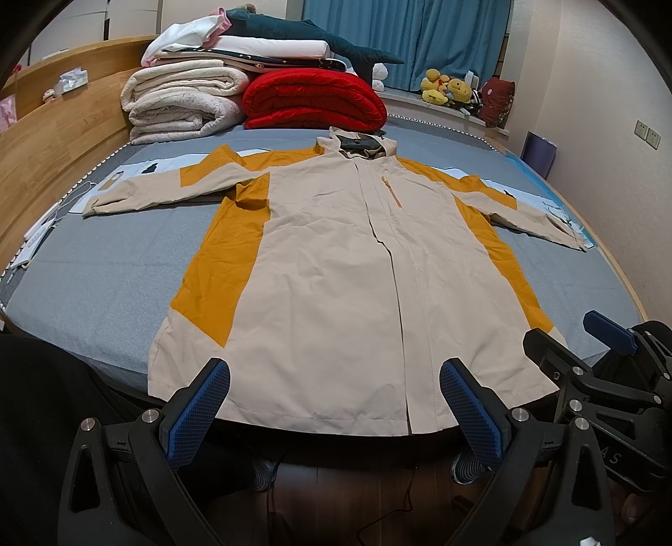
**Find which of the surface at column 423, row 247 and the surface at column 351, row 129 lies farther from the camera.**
The surface at column 351, row 129 is further away.

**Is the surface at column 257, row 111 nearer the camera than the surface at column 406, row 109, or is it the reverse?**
The surface at column 257, row 111, by the look of it.

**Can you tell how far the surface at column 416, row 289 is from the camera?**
It's about 353mm away.

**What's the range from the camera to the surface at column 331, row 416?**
Looks like 248mm.

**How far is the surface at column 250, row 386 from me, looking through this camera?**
The depth is 255mm.

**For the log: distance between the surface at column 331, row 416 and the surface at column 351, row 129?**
My estimate is 1002mm.

